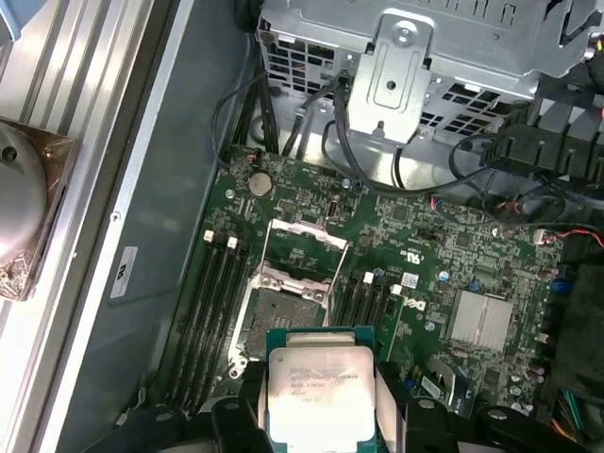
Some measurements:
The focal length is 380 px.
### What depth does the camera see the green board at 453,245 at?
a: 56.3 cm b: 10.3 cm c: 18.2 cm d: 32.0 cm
d

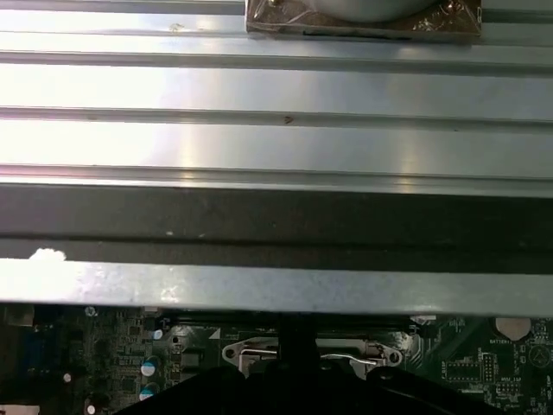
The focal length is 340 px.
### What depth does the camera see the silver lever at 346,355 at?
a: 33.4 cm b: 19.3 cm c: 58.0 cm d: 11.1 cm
b

